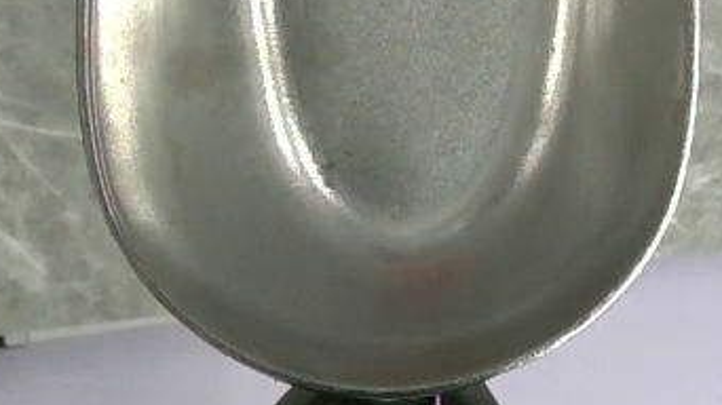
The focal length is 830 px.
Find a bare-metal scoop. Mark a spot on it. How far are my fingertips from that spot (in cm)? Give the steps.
Where the fingertips would meet: at (393, 354), depth ≈ 14.9 cm
Bare-metal scoop: at (391, 70), depth ≈ 12.3 cm
Forward = object depth - fingertip depth = 12.3 - 14.9 = -2.6 cm
Right of the fingertips ≈ 0.1 cm
Down from the fingertips ≈ -4.5 cm
Straight-line distance = sqrt(forward^2 + right^2 + down^2) = sqrt((-2.6)^2 + 0.1^2 + (-4.5)^2) = 5.2 cm
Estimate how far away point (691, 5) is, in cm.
10.4
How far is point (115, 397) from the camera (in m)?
0.443
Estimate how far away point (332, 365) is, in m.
0.108
